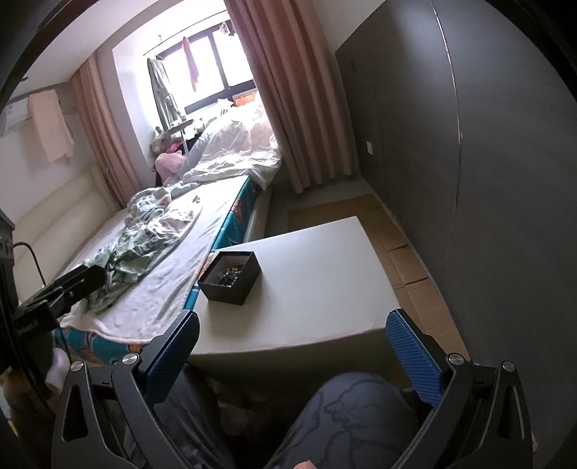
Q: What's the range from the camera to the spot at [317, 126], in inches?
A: Looks like 63.9 inches.
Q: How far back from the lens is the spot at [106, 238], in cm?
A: About 137.1 centimeters from the camera.
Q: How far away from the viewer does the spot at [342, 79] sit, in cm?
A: 143.1 centimeters.
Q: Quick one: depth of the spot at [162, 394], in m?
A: 0.064 meters from the camera.
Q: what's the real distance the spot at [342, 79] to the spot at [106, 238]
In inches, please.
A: Around 93.6 inches.
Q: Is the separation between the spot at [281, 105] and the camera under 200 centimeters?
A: yes
